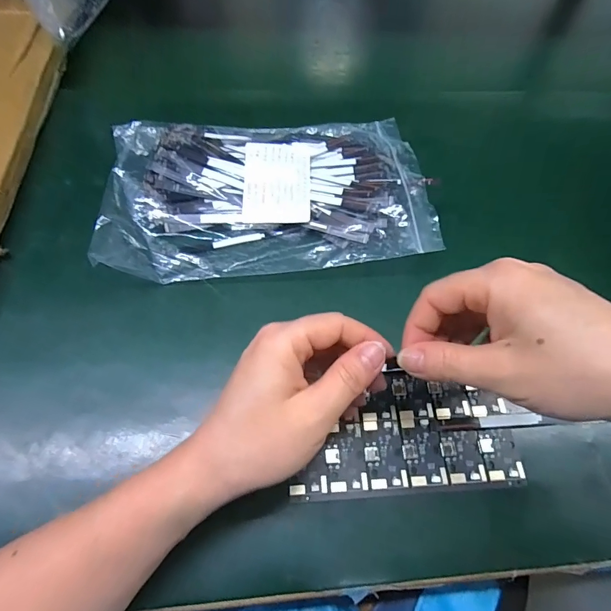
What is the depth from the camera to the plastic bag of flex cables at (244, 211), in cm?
28.2
